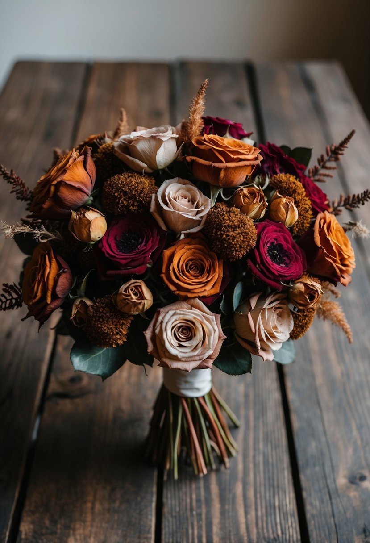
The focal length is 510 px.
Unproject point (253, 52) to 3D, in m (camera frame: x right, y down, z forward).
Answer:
(0.35, -1.11, 2.60)

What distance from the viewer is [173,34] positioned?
249 cm

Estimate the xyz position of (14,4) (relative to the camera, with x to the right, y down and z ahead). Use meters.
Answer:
(-0.77, -1.21, 2.32)

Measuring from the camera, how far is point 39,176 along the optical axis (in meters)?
1.28

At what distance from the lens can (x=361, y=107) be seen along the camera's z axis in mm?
2533

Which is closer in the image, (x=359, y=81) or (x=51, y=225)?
(x=51, y=225)

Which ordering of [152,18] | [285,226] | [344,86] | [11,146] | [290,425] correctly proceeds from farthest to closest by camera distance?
[152,18] → [344,86] → [11,146] → [290,425] → [285,226]

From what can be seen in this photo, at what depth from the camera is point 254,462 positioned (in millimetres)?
799

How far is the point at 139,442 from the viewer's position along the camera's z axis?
32.2 inches

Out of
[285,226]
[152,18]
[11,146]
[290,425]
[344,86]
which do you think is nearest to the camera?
[285,226]

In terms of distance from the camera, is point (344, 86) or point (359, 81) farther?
point (359, 81)

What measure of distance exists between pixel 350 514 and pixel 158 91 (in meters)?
1.29

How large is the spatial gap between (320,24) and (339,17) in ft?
0.31

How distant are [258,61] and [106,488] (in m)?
2.38

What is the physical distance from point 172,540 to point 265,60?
2.45m

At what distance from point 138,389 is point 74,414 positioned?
115mm

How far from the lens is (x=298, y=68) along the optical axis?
1749 millimetres

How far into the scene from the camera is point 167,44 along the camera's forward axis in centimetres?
252

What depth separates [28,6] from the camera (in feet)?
7.66

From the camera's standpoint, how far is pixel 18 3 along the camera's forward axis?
7.63 ft

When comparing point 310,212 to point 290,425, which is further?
point 290,425

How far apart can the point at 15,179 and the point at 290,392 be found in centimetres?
57

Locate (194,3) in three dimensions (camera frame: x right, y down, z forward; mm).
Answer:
(46, -1261, 2408)
